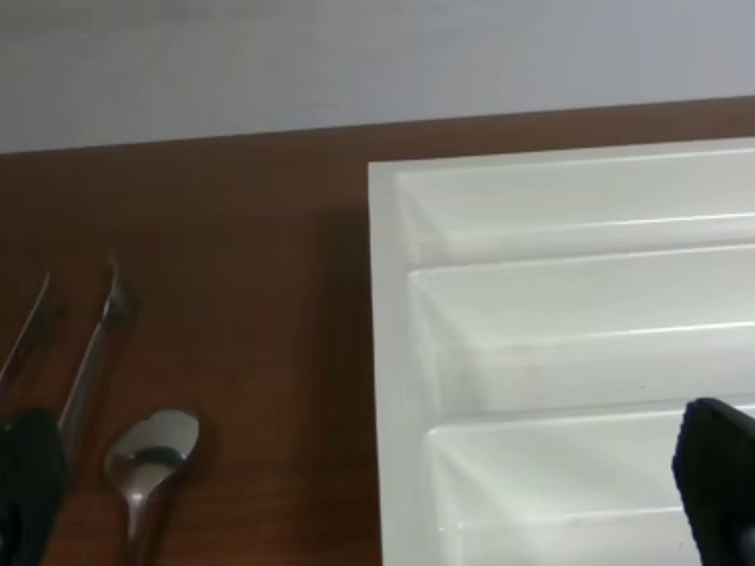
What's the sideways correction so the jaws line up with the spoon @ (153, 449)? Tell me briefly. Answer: The side-to-side move that centers the gripper on the spoon @ (153, 449) is 10.4 centimetres left.
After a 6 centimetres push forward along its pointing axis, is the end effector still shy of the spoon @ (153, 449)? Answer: Yep
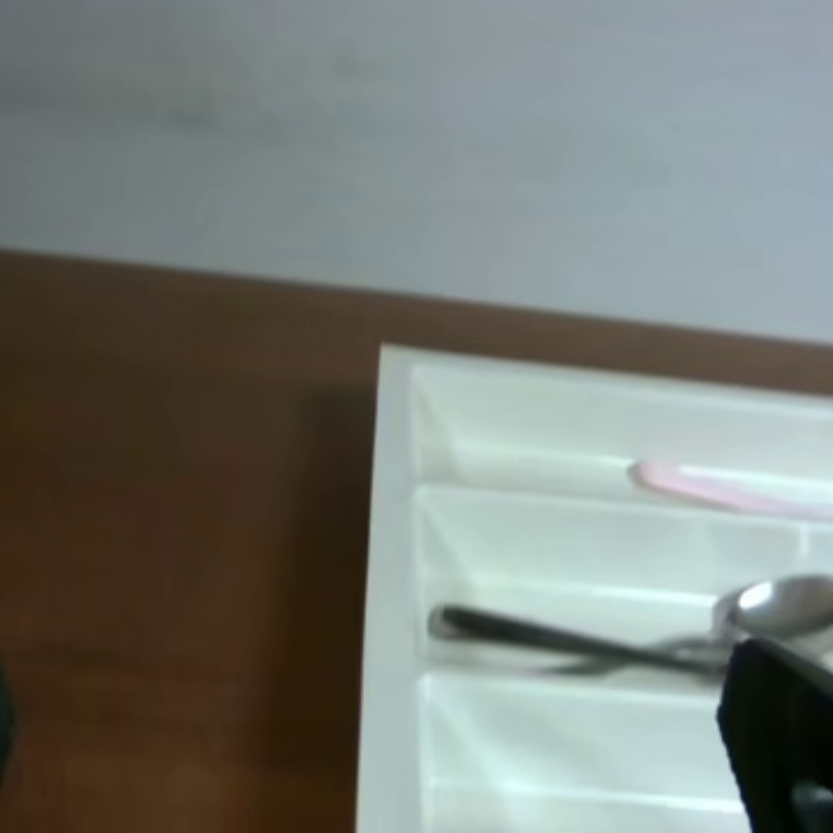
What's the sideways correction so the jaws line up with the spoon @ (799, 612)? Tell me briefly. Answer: The side-to-side move that centers the gripper on the spoon @ (799, 612) is 20.0 centimetres right.
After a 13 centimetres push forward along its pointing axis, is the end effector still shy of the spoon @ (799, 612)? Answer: Yep
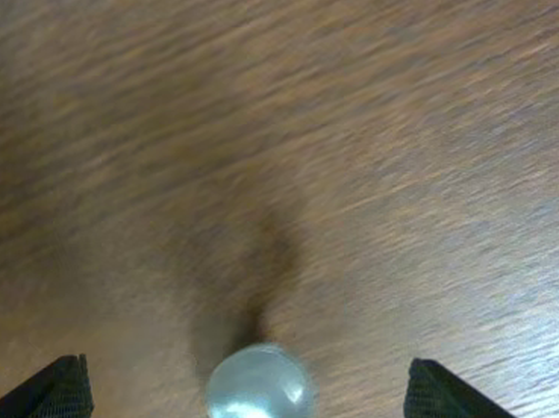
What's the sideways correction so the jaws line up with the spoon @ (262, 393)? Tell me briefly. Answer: The side-to-side move that centers the gripper on the spoon @ (262, 393) is 0.5 centimetres right.
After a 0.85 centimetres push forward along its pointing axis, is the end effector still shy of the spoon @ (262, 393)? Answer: Yep
